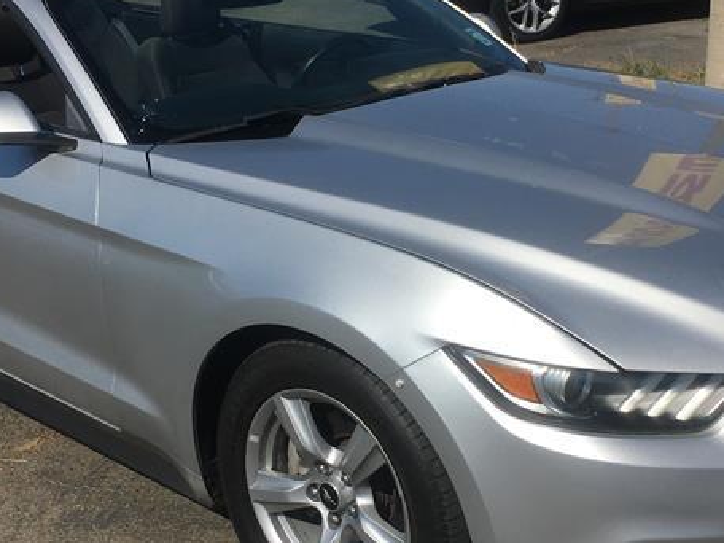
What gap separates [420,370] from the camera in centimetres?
251

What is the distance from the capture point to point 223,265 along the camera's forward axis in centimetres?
291

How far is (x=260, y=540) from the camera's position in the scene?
121 inches

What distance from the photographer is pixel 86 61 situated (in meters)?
3.51

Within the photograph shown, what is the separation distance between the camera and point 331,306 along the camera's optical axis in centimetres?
265

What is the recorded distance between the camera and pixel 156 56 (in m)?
3.64

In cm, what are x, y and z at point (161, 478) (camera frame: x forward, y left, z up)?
(332, 53, -55)

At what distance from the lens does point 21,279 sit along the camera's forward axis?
3543mm

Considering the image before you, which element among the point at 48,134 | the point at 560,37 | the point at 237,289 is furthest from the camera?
the point at 560,37

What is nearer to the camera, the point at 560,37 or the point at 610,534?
the point at 610,534

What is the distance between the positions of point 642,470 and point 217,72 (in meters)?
1.90

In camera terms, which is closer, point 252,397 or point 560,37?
point 252,397

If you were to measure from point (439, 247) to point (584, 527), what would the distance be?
653 mm

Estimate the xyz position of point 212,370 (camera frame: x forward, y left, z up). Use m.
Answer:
(3.02, 0.36, -0.24)

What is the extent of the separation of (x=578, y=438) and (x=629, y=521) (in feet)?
0.61

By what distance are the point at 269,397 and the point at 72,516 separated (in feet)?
3.59

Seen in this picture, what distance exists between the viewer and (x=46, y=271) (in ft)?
11.3

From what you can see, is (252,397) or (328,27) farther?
(328,27)

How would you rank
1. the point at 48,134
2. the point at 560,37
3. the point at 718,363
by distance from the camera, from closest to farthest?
the point at 718,363, the point at 48,134, the point at 560,37

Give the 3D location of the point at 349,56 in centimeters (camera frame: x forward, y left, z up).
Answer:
(394, 4, 67)

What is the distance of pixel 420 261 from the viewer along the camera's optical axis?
2626 millimetres

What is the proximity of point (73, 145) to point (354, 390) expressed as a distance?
123 cm

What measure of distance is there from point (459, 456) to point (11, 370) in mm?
1714
